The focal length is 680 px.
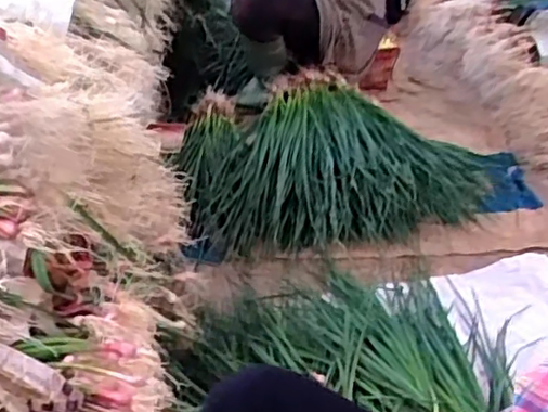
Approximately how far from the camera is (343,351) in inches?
40.66

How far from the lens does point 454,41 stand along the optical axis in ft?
6.808

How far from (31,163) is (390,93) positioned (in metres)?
1.485

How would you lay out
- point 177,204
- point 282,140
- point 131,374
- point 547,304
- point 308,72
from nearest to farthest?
point 131,374, point 177,204, point 547,304, point 282,140, point 308,72

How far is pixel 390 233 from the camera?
4.617ft

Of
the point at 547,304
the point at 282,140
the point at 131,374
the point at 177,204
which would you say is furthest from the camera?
the point at 282,140

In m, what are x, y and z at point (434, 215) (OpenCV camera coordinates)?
(0.347, 0.020, 1.463)

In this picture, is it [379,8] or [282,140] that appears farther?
[379,8]

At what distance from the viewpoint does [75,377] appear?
0.674m

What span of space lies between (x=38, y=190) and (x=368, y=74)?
139.5 cm

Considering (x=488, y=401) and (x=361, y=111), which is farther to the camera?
(x=361, y=111)

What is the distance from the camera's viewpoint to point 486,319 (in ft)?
4.116

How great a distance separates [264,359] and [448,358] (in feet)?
1.092

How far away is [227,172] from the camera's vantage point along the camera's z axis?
62.08 inches

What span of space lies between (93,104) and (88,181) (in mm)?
82

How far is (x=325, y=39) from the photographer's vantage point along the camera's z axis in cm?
179.0

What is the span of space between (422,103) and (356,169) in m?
0.599

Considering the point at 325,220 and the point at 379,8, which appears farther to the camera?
the point at 379,8

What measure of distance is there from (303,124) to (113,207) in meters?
0.874

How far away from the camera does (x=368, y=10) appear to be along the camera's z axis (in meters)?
1.760

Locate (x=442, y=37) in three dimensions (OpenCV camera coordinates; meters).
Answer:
(0.515, -0.515, 2.098)

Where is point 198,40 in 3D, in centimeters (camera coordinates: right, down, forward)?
(-21.8, -47.8, 197.8)

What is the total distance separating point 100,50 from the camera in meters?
0.962
